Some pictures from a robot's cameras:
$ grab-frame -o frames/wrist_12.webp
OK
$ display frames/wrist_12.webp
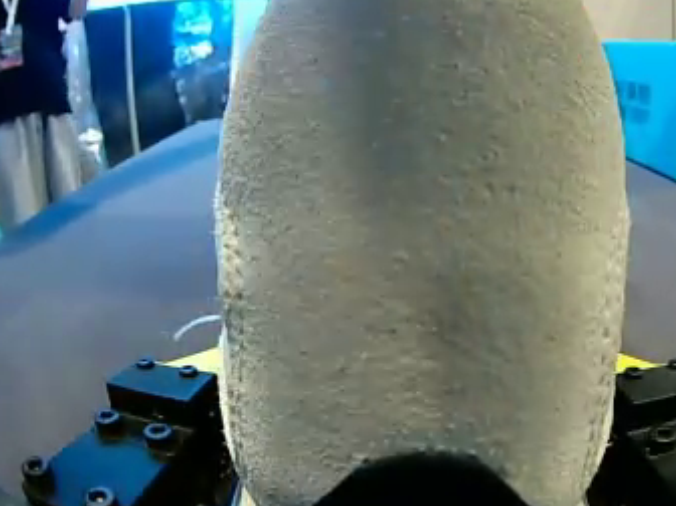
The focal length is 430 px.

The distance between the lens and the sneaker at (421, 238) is 6 centimeters.
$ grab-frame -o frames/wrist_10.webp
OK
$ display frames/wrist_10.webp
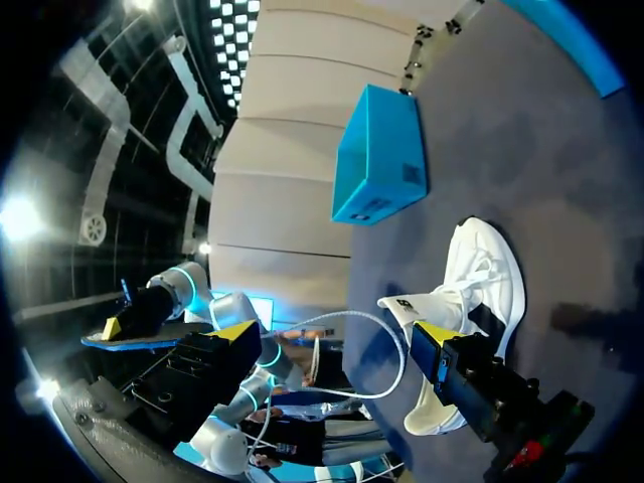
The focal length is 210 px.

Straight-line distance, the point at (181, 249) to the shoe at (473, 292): 709 centimeters.
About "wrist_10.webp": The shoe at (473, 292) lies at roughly 20 centimeters from the camera.
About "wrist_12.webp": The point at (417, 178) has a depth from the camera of 6 centimeters.
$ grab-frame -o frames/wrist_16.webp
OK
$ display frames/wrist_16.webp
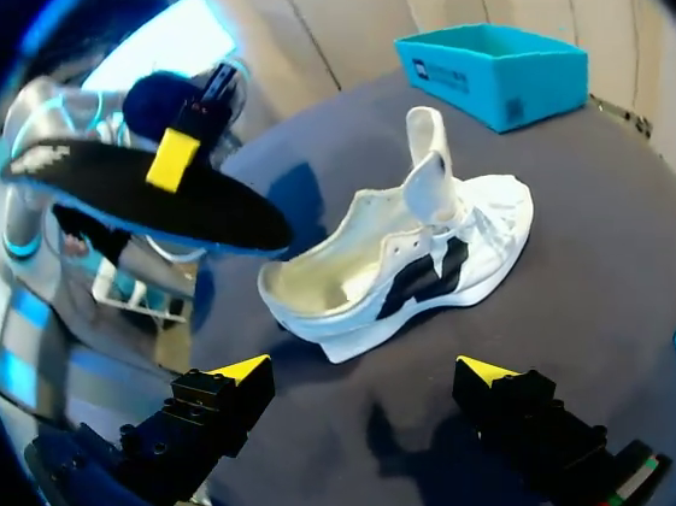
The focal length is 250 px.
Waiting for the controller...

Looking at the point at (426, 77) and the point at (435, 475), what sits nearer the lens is the point at (435, 475).
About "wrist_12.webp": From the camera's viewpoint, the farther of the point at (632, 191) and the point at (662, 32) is the point at (662, 32).
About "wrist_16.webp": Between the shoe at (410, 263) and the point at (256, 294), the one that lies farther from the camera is the point at (256, 294).
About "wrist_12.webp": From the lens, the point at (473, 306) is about 5 centimeters away.
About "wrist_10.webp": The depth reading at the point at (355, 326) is 81 centimeters.
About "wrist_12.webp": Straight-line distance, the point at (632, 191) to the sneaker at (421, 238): 35 centimeters.
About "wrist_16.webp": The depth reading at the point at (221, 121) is 20 centimeters.
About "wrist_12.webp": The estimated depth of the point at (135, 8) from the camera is 145 centimeters.
